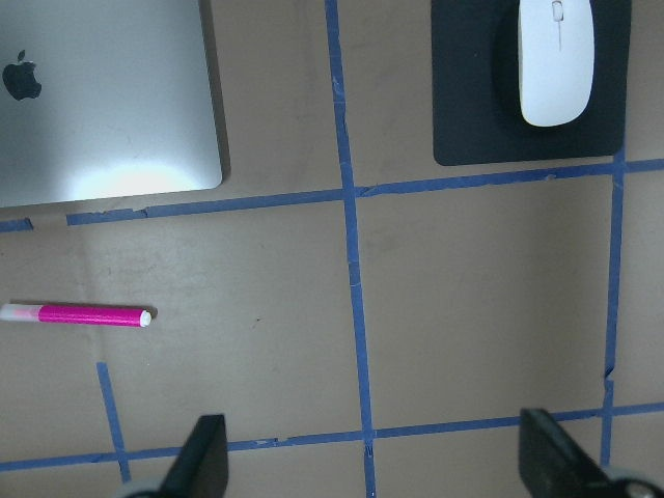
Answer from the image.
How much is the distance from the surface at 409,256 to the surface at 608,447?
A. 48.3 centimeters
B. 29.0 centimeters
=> B
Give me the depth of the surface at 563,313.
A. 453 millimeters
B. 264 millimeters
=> A
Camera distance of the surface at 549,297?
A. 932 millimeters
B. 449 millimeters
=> B
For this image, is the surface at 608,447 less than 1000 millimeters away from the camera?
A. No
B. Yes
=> B
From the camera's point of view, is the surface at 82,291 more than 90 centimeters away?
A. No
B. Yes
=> A
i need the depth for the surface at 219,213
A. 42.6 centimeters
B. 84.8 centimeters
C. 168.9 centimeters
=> A
